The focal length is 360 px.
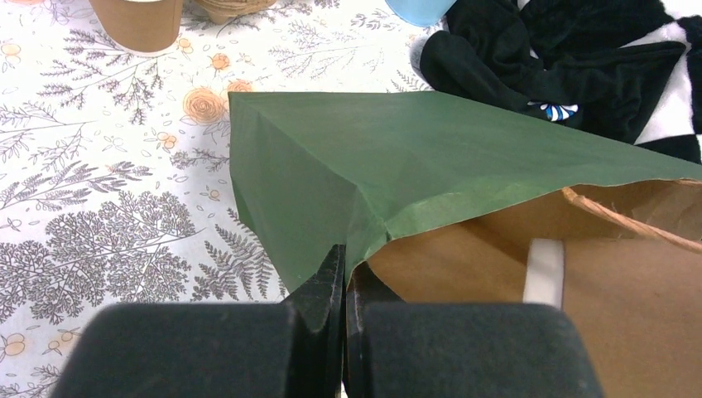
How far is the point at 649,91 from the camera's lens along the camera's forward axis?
43.0cm

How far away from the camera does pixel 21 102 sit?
29.8 centimetres

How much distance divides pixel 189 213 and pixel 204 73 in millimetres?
150

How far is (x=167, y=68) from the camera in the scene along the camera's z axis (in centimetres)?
35.4

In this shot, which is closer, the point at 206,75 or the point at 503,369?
the point at 503,369

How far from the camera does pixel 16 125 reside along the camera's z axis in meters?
0.292

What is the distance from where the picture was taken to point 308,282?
100mm

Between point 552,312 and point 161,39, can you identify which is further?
point 161,39

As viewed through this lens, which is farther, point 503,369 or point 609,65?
point 609,65

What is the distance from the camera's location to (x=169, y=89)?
34.9cm

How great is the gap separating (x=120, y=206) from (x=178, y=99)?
118 millimetres

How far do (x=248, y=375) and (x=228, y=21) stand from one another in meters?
0.442

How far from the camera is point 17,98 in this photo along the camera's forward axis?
29.7 cm

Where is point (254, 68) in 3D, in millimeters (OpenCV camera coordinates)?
(-109, -149, 392)

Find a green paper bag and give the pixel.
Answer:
(430, 157)

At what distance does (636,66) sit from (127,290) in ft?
1.986

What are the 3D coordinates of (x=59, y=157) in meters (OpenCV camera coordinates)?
(-0.249, -0.039, 0.298)

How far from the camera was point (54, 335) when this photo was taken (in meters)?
0.268
